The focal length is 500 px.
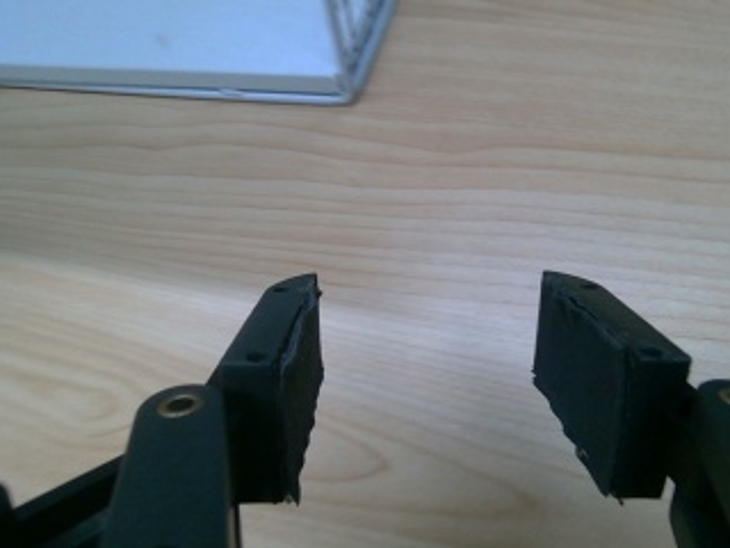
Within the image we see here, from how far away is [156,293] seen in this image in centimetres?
18.6

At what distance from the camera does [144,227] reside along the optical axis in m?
0.204

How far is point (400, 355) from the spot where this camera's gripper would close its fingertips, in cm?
5.0

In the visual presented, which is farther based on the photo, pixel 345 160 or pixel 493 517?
pixel 345 160

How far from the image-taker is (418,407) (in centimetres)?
14.8

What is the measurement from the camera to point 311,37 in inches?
9.02

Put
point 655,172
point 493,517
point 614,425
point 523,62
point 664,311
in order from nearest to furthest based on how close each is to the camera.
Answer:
point 614,425 < point 493,517 < point 664,311 < point 655,172 < point 523,62

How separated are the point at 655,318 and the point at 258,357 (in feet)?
0.430

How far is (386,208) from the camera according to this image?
0.190m

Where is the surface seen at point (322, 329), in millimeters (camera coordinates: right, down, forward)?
(-14, 19, 167)

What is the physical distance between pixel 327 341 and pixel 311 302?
73 millimetres

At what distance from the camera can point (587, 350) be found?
0.079 meters

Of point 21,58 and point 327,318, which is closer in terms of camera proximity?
point 327,318

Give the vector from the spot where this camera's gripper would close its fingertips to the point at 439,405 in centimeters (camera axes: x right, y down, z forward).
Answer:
(0.8, 3.3, 3.6)

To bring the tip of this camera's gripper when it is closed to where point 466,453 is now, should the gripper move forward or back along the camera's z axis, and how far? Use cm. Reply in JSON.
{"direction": "forward", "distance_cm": 2.7}

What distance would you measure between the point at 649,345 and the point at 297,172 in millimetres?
162

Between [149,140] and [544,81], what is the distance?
0.181 meters

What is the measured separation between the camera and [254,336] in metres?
0.079

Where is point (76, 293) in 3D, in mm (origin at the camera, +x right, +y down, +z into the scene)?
(-109, 7, 191)

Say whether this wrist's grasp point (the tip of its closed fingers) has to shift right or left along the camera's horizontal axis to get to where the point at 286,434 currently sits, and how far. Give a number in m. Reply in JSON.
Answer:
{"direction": "left", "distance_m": 0.025}

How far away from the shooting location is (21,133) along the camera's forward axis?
25.0 cm

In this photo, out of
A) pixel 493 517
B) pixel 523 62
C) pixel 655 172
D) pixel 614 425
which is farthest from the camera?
pixel 523 62

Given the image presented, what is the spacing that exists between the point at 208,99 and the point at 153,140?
0.033 m

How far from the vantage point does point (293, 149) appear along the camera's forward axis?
0.705 feet

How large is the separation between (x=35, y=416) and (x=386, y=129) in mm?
167

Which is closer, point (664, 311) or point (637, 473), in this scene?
point (637, 473)

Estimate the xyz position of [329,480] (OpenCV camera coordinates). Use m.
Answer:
(-0.010, 0.059, 0.141)
